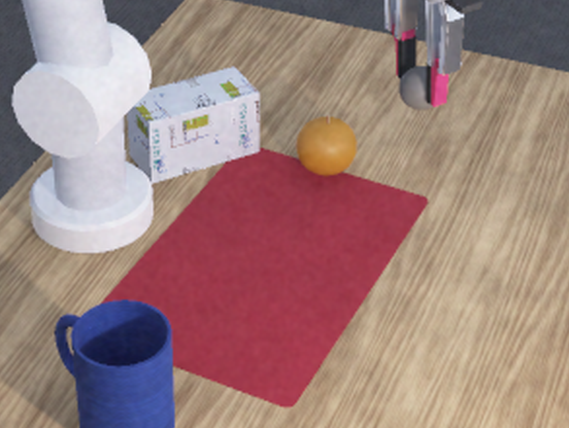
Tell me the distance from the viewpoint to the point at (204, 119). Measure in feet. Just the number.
4.6

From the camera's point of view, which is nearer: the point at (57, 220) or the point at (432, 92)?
point at (432, 92)

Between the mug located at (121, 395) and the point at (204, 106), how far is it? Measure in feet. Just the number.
1.3

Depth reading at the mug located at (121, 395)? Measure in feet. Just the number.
3.5

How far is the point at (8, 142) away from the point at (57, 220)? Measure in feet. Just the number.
4.2

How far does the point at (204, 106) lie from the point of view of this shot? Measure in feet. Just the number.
4.6

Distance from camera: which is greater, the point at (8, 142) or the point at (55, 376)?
point at (8, 142)

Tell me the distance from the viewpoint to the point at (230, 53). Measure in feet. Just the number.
5.3

